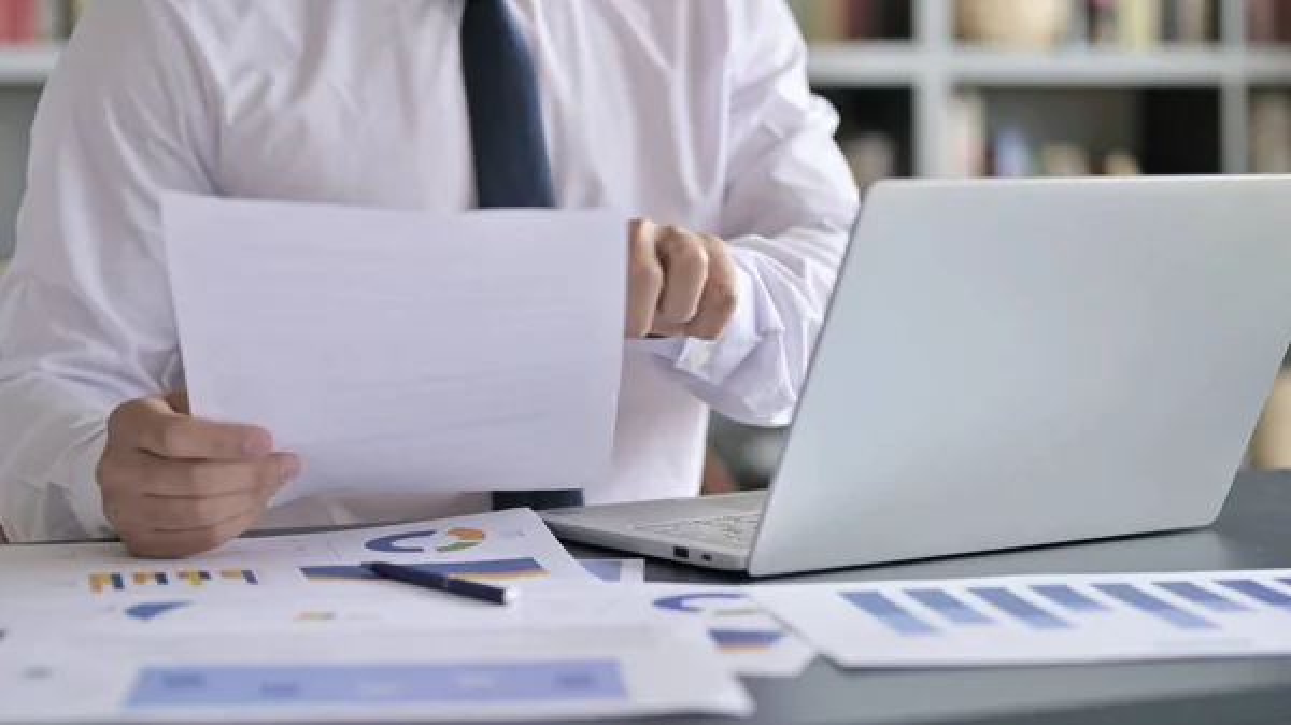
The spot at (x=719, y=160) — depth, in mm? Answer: about 2331 mm
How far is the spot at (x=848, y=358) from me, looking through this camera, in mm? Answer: about 1570 mm
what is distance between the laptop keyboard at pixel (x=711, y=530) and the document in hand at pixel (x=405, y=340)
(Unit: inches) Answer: about 9.8 in
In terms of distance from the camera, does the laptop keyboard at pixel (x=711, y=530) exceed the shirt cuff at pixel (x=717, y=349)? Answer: no
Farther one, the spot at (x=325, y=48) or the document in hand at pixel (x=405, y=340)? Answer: the spot at (x=325, y=48)
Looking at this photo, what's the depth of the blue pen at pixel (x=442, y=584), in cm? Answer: about 158.0 cm
